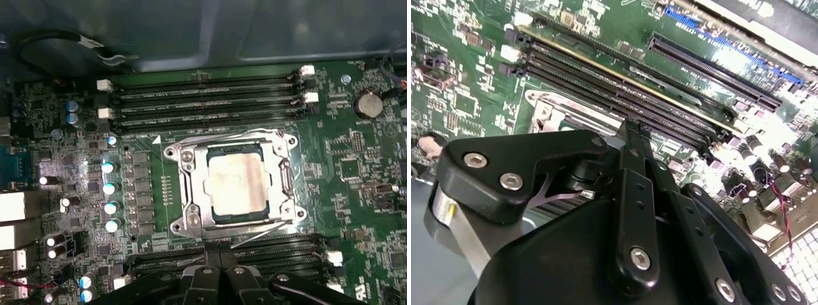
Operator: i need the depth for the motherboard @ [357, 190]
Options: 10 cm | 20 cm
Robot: 20 cm
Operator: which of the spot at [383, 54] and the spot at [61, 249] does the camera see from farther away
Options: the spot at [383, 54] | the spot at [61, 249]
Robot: the spot at [383, 54]
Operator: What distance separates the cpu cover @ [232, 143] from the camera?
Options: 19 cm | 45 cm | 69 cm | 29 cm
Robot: 19 cm
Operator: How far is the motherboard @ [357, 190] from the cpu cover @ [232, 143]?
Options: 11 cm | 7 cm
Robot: 11 cm
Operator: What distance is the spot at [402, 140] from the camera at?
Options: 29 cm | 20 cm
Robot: 20 cm
